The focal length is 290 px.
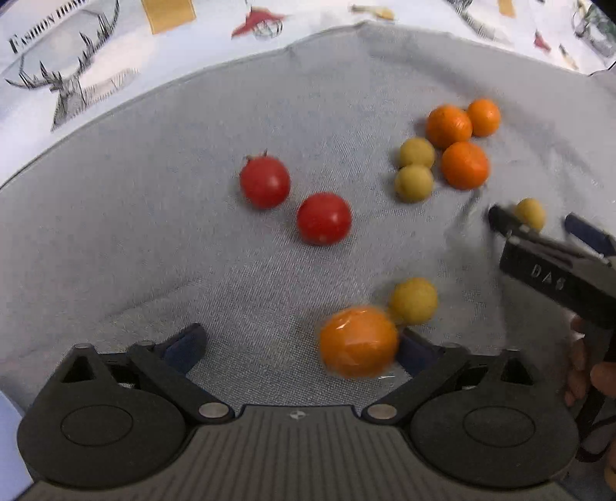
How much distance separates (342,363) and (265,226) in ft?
0.263

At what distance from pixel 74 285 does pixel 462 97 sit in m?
0.329

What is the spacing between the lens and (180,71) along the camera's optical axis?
207 millimetres

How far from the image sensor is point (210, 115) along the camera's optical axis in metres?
0.182

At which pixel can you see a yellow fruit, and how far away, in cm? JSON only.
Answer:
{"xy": [414, 300], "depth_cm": 13.0}

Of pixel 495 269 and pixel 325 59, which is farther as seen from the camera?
pixel 325 59

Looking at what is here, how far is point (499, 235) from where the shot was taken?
0.486ft

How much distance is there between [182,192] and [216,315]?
7.8 centimetres

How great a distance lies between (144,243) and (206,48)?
0.701 feet

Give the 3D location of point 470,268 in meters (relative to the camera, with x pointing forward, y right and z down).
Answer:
(0.142, 0.096, 0.006)

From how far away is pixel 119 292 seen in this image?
138 mm

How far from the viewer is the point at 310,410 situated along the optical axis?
61 mm

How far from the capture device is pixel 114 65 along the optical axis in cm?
21.9

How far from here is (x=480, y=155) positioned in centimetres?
14.9

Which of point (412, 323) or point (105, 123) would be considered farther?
point (105, 123)

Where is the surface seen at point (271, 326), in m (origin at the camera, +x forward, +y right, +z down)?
(0.133, -0.014, 0.032)

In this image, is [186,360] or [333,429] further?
[186,360]

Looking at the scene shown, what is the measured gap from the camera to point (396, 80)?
19.6 cm

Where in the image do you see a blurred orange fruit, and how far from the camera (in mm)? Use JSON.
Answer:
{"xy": [357, 341], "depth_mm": 114}
